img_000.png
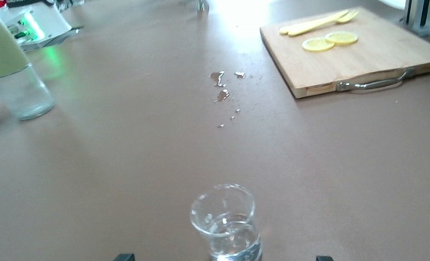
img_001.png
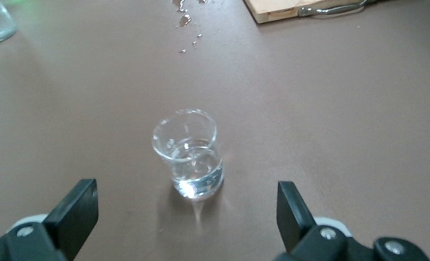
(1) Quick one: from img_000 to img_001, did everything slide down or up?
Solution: up
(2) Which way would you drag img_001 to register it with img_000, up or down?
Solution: down
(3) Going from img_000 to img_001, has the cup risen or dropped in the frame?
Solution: risen
